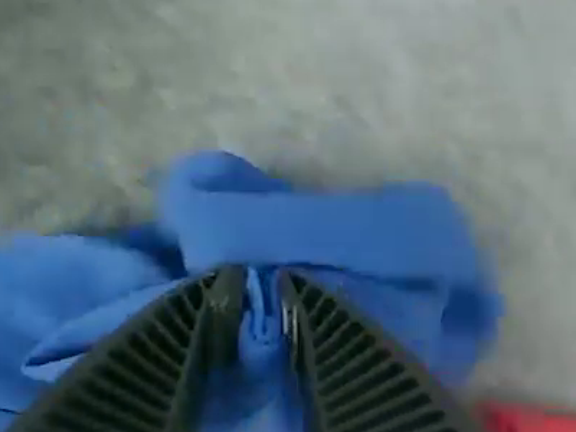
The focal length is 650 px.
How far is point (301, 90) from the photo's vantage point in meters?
0.307

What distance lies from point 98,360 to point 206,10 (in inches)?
8.97

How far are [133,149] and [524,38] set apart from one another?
21.9 centimetres

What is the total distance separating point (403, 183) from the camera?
1.048 ft

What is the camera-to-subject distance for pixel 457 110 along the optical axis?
0.332m

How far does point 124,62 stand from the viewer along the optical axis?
0.282 m

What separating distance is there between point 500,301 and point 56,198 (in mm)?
218

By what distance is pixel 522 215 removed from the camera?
33.9cm

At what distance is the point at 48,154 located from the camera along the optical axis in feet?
0.886

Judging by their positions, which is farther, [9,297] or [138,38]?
[138,38]

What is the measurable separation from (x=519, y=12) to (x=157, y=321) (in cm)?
30.9

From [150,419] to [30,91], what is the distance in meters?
0.213

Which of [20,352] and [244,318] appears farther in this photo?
[20,352]

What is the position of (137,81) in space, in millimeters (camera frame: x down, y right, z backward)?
(-59, -66, -283)

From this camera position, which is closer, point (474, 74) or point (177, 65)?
point (177, 65)

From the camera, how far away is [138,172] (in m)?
0.281

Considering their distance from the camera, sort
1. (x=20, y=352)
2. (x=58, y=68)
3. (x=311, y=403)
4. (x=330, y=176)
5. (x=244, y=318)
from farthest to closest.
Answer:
1. (x=330, y=176)
2. (x=58, y=68)
3. (x=20, y=352)
4. (x=244, y=318)
5. (x=311, y=403)

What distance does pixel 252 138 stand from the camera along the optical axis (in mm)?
297

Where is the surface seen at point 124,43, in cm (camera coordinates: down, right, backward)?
(-7.5, -7.1, -28.2)

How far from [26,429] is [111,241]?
167 mm

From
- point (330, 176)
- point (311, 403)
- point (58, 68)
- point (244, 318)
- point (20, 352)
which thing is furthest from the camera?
point (330, 176)

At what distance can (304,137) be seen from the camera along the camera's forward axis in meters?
0.305

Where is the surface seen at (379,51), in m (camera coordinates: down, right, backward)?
(-0.083, 0.046, -0.321)
